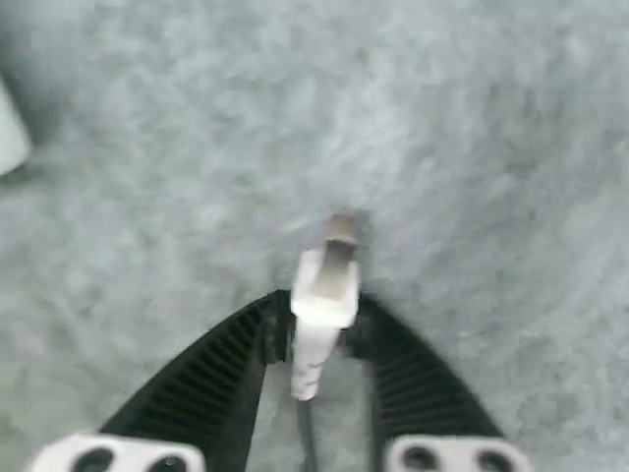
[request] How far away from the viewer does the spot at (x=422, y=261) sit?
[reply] 4.5 in
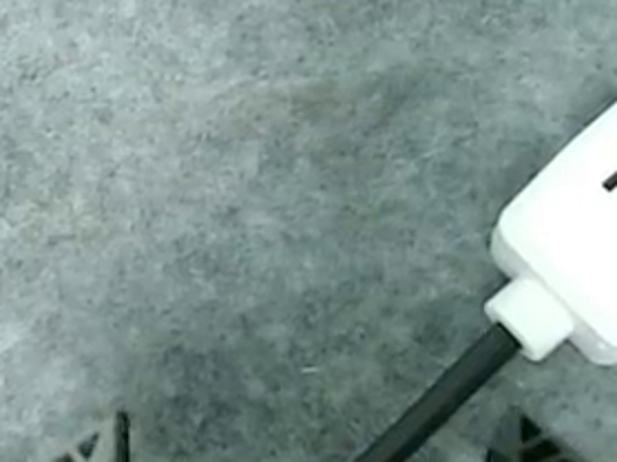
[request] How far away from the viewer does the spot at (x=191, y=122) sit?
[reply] 7.2 in
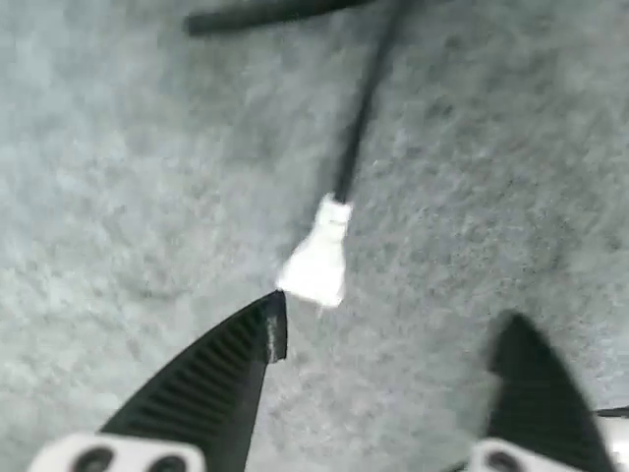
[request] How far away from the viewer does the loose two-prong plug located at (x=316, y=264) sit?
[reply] 6.6 in
